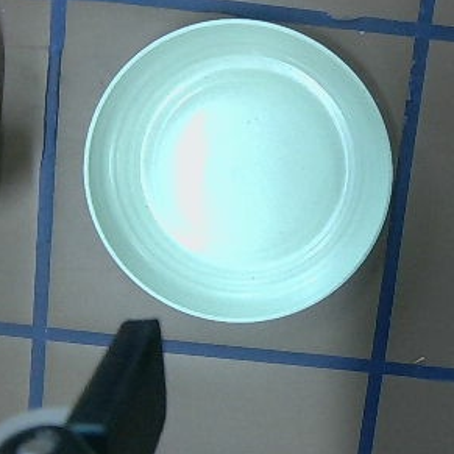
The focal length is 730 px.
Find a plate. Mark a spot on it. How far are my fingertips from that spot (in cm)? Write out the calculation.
Where the fingertips would meet: at (381, 332), depth ≈ 15.9 cm
Plate: at (239, 161), depth ≈ 48.2 cm
Ahead = object depth - fingertip depth = 48.2 - 15.9 = 32.3 cm
Right of the fingertips ≈ -7.0 cm
Down from the fingertips ≈ -3.5 cm
Distance = √(ahead² + right² + down²) = √(32.3² + (-7.0)² + (-3.5)²) = 33.2 cm
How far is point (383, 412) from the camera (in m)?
0.524
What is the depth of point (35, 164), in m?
0.487
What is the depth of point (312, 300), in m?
0.483
